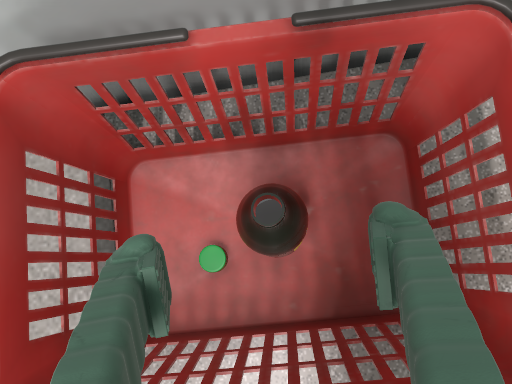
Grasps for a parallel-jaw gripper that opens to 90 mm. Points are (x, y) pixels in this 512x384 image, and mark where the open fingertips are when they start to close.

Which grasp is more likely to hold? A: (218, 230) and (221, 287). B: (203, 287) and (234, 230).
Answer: A

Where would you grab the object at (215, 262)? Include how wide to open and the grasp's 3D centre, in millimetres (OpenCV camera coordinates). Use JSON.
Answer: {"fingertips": [[198, 241], [228, 278]], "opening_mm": 57, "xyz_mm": [-51, 82, 558]}

